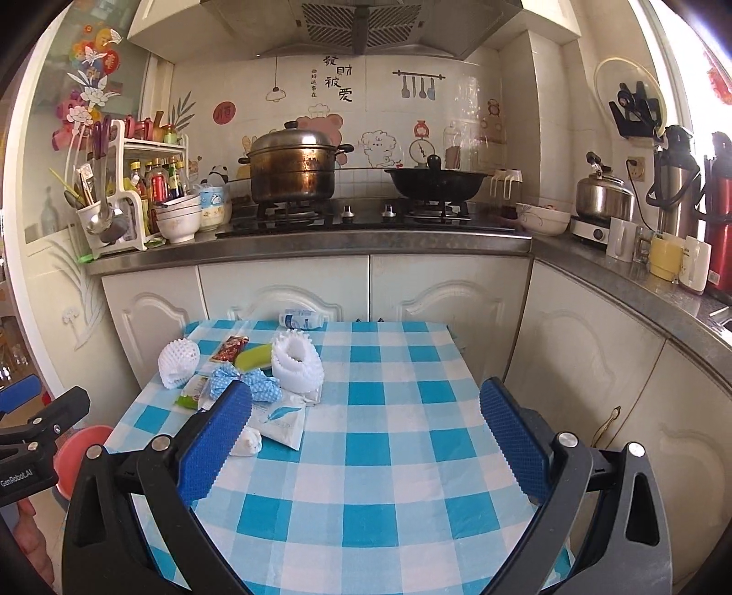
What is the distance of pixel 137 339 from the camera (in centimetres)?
64.4

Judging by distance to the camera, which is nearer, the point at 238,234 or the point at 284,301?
the point at 238,234

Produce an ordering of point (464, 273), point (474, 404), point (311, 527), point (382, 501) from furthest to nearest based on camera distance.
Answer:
point (464, 273) → point (474, 404) → point (382, 501) → point (311, 527)

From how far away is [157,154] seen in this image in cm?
61.6

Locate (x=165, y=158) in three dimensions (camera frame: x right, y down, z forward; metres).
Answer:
(-0.670, -0.479, 0.660)

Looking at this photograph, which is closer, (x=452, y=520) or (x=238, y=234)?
(x=452, y=520)

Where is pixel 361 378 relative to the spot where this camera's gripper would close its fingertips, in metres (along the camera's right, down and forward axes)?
(-0.012, 0.090, 0.335)

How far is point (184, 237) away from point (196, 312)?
19.3 centimetres

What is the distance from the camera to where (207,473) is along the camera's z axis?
2.65 inches

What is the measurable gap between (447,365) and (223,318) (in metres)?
0.529

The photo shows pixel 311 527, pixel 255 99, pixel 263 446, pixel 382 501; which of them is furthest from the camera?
pixel 255 99

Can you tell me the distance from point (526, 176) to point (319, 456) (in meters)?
1.081

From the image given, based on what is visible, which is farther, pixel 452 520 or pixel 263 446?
pixel 263 446

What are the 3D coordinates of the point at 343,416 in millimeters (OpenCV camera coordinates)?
(-35, 162, 380)

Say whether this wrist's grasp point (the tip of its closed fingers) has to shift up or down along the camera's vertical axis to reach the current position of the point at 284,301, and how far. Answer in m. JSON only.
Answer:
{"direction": "up", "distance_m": 0.039}

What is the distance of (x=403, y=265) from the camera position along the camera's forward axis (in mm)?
613

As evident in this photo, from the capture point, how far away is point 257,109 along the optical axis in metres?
0.855

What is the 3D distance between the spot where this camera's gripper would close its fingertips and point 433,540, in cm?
22.9

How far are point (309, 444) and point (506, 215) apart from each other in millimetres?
945

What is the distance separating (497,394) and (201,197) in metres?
0.842

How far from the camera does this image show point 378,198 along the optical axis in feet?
3.426

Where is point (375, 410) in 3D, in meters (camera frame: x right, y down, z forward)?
(0.011, 0.157, 0.392)

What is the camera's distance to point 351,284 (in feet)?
2.048

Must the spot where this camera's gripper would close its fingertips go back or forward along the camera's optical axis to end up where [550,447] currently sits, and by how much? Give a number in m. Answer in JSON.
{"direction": "back", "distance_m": 0.066}

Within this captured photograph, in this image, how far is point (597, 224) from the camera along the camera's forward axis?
543mm

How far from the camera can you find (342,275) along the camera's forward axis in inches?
24.21

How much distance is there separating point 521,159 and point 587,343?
791mm
